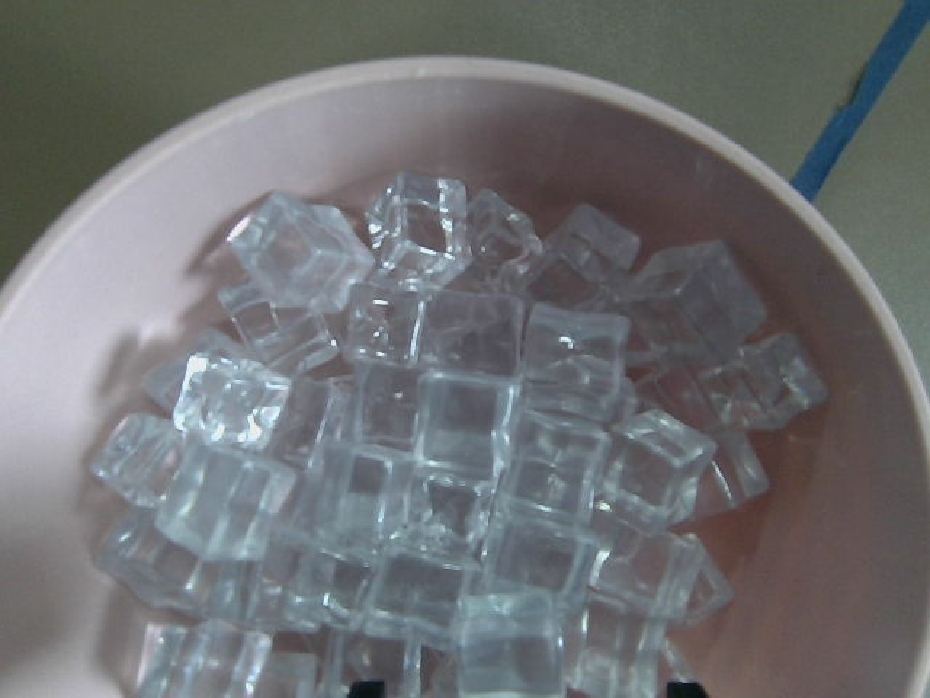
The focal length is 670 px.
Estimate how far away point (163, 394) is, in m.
0.165
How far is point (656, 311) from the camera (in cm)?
16.4
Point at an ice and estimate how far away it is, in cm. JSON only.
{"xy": [301, 253], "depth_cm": 16.3}
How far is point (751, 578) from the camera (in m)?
0.183
